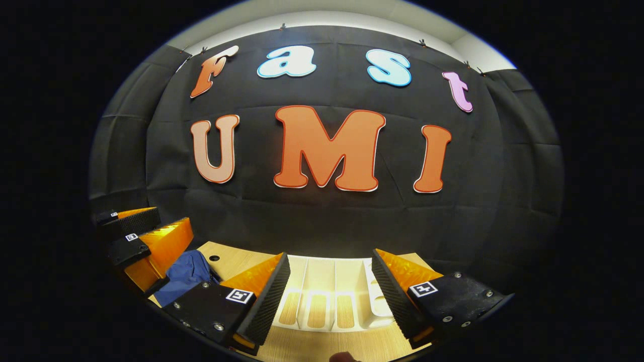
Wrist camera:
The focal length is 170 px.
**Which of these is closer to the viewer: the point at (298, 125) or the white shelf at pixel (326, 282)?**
Looks like the white shelf at pixel (326, 282).

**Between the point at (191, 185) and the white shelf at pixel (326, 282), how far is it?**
I'd say 0.762 m.

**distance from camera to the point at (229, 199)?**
0.601 m or so.

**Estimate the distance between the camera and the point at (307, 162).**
Around 0.555 m.

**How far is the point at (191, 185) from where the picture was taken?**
Around 0.595 m.

